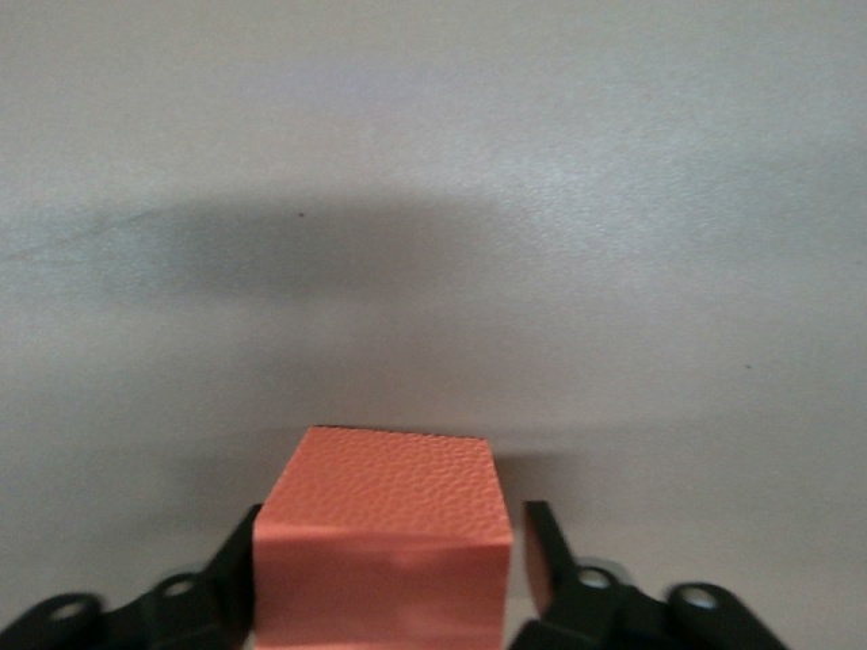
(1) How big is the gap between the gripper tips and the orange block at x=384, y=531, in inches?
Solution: 1.7
